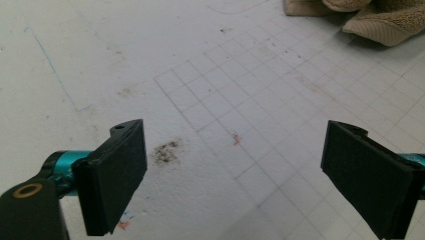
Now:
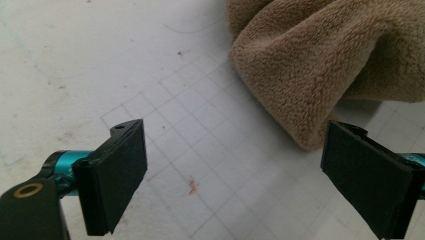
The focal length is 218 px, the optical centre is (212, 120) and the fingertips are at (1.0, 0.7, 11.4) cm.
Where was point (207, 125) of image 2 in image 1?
[249, 91]
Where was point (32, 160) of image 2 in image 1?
[98, 108]
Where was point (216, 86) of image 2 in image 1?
[256, 60]
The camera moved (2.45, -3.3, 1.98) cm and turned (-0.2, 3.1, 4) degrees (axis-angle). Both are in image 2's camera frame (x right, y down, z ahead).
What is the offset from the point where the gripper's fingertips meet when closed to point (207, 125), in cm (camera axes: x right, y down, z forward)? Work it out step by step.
Match in image 1: (249, 91)
Lens distortion: small
Corrected for the turn = (249, 91) rotated by (0.2, -3.1, -4) degrees = (235, 88)
Disparity in y = 88 - 125 = -37 px
Pixels from centre = 88 - 120 = -32 px
Depth = (focal length · move down - pixels from centre · move ahead) / disparity = (218 · (-3.3) - (-32) · 1.98) / (-37) = (-719.4 - (-63.36)) / (-37) = -656.04 / (-37) = 17.7 cm
Right of the camera = (x - centre x) · depth / focal length = (207 - 212) · 17.7 / 218 = -0.4 cm
Down from the camera = (y - centre y) · depth / focal length = (125 - 120) · 17.7 / 218 = 0.4 cm
Offset = (right, down, depth) - fingertips = (-0.4, 0.4, 17.7) - (1.0, 0.7, 11.4) = (-1.4, -0.3, 6.3) cm
If I closed now, would that point be between the fingertips? no
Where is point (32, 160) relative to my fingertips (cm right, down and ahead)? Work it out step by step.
Match in image 1: (98, 108)
Lens distortion: small
Corrected for the turn = (98, 108) rotated by (0.2, -3.1, -4) degrees = (82, 116)
Disparity in x = 82 - 32 = 50 px
Pixels from centre = 82 - 212 = -130 px
Depth = (focal length · move right - pixels from centre · move ahead) / disparity = (218 · 2.45 - (-130) · 1.98) / 50 = (534.1 - (-257.4)) / 50 = 791.5 / 50 = 15.8 cm
Right of the camera ≈ -13.2 cm
Down from the camera ≈ 3.0 cm
Offset = (right, down, depth) - fingertips = (-13.2, 3.0, 15.8) - (1.0, 0.7, 11.4) = (-14.2, 2.3, 4.4) cm
If I closed now, would that point be between the fingertips? no
